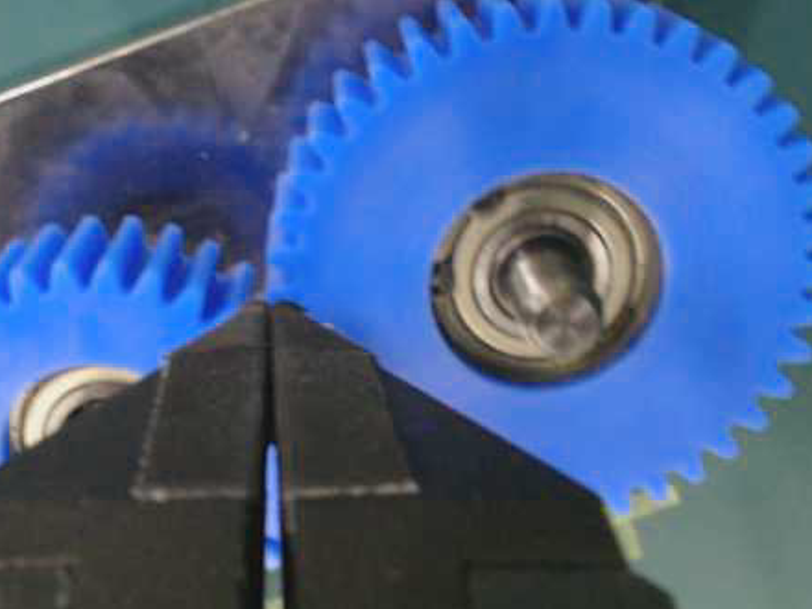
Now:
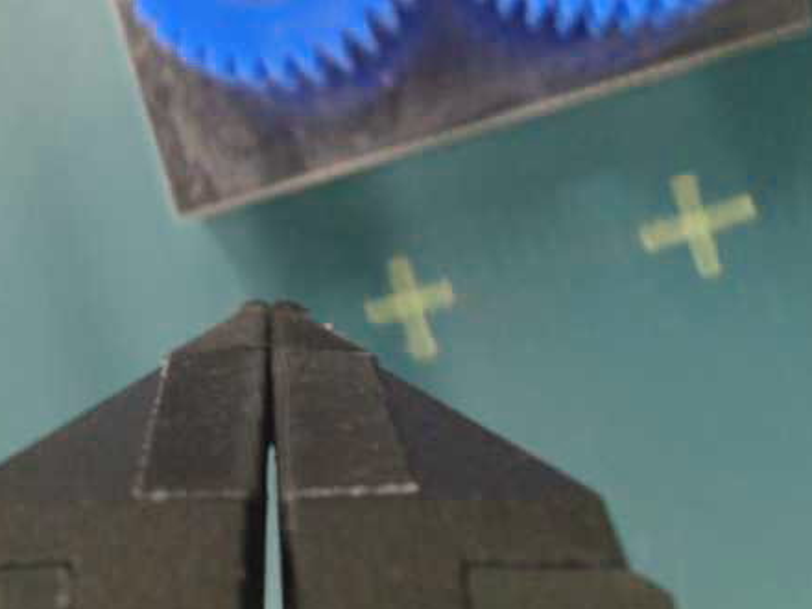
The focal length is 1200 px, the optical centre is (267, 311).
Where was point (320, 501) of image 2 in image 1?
on the gripper
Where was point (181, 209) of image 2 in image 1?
hidden
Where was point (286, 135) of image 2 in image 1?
hidden
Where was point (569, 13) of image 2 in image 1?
hidden
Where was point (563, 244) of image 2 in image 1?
hidden
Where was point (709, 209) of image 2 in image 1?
hidden
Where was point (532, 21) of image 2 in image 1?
hidden
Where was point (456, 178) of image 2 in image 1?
hidden
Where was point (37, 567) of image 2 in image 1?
on the gripper
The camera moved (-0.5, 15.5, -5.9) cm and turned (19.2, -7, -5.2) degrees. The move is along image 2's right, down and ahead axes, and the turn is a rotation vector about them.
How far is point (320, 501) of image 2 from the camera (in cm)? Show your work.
In image 1: it moves with the camera, so can't triangulate
Depth by eye ≈ 9.7 cm
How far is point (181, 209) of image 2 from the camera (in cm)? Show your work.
In image 1: hidden, so can't triangulate
Depth by eye ≈ 28.2 cm
